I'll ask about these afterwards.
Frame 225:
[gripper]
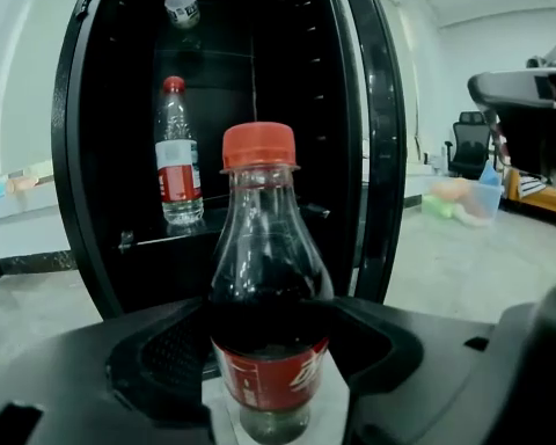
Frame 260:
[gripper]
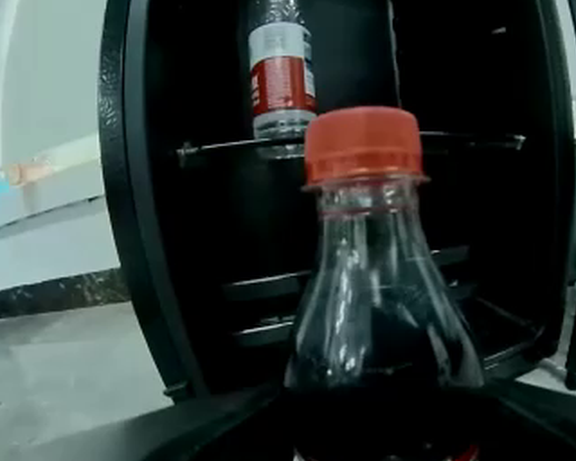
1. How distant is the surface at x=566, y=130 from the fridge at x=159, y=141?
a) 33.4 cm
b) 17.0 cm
a)
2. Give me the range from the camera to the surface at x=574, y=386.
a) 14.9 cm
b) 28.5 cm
a)
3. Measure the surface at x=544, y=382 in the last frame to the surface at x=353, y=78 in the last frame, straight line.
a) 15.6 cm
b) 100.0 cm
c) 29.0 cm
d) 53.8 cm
d)
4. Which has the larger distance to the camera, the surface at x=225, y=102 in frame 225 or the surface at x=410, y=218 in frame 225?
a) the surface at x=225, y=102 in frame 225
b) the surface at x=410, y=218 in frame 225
b)
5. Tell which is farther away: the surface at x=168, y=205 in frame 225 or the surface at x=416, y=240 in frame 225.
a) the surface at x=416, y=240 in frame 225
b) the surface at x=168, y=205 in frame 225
a)
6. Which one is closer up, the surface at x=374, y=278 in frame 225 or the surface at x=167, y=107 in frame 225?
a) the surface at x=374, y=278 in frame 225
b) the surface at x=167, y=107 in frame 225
b)
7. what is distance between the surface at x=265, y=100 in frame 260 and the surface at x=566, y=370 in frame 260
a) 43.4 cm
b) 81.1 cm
a)
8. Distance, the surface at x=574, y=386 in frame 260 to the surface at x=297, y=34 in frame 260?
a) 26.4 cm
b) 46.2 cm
b)
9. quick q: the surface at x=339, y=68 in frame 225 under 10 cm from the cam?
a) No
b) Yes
a)
